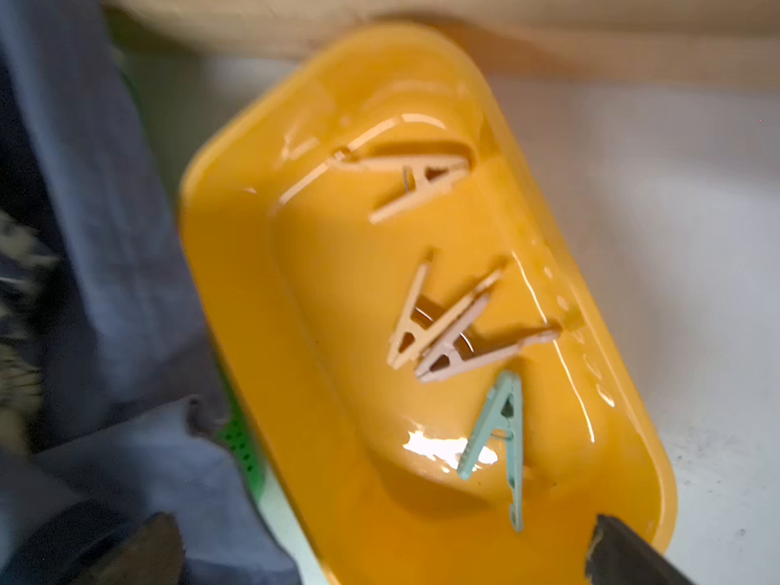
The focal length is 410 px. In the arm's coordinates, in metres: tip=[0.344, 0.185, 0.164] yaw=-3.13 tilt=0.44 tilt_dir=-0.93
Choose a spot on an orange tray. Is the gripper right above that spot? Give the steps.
Orange tray: at (302, 273)
Where the gripper would land: (448, 374)
Offset right in the image ≈ -0.091 m
Offset up in the image ≈ 0.051 m
Image right, in the arm's axes = (cos(yaw), sin(yaw)) = (cos(-3.13), sin(-3.13)) = (-1.000, -0.012)
Image up, in the arm's axes = (-sin(yaw), cos(yaw)) = (0.012, -1.000)
Move = offset right × image right + offset up × image up = -0.091 × (-1.000, -0.012) + 0.051 × (0.012, -1.000) = (0.092, -0.050) m
Goal = tip + move = (0.344, 0.185) + (0.092, -0.050) = (0.436, 0.135) m
Length of the move = √(0.092² + (-0.050)²) = 0.105 m
Lined up (within 0.02 m)? 0.105 ≥ 0.02, so no
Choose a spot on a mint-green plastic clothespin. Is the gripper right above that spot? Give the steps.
Mint-green plastic clothespin: at (502, 416)
Where the gripper would land: (448, 374)
Offset right in the image ≈ 0.030 m
Offset up in the image ≈ -0.020 m
Image right, in the arm's axes = (cos(yaw), sin(yaw)) = (cos(-3.13), sin(-3.13)) = (-1.000, -0.012)
Image up, in the arm's axes = (-sin(yaw), cos(yaw)) = (0.012, -1.000)
Move = offset right × image right + offset up × image up = 0.030 × (-1.000, -0.012) + (-0.020) × (0.012, -1.000) = (-0.030, 0.020) m
Goal = tip + move = (0.344, 0.185) + (-0.030, 0.020) = (0.314, 0.205) m
Length of the move = √((-0.030)² + 0.020²) = 0.036 m
Lined up (within 0.02 m)? 0.036 ≥ 0.02, so no
